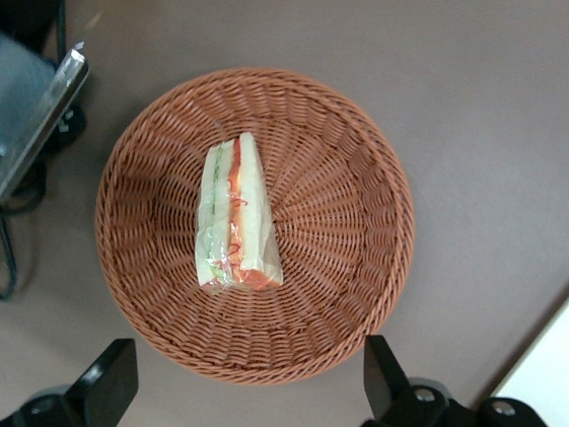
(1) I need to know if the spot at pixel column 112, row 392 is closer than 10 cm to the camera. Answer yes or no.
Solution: No
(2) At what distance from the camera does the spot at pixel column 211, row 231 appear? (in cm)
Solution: 31.1 cm
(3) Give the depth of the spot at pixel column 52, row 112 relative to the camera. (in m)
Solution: 0.340 m
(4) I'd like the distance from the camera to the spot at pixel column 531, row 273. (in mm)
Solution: 395 mm
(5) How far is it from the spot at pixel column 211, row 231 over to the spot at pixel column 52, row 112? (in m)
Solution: 0.174 m
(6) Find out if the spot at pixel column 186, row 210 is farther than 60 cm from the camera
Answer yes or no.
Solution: No
